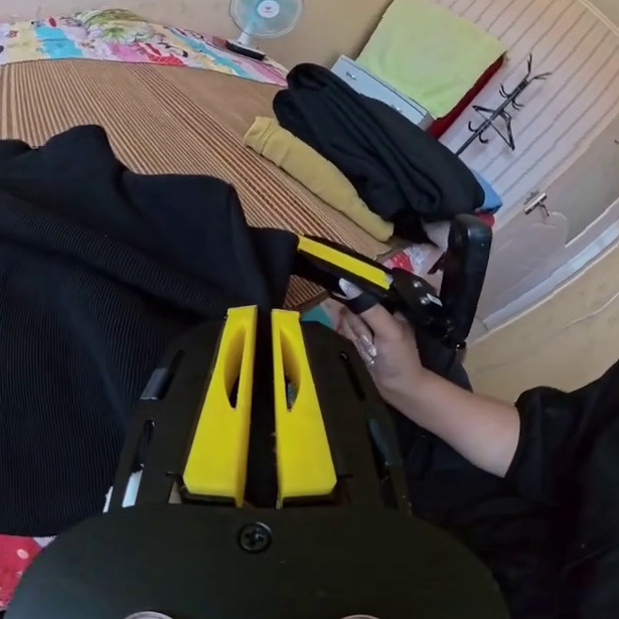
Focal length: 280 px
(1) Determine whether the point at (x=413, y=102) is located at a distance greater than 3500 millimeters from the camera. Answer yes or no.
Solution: No.
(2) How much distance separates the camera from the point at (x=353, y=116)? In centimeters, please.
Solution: ~51.1 centimeters.
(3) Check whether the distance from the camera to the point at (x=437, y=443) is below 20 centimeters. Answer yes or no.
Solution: No.
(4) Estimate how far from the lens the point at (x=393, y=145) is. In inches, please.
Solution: ~20.0 inches.
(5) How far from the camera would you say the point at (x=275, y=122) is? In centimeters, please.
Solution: ~54.7 centimeters.
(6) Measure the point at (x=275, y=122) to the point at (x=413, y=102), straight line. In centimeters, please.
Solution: ~226.8 centimeters.
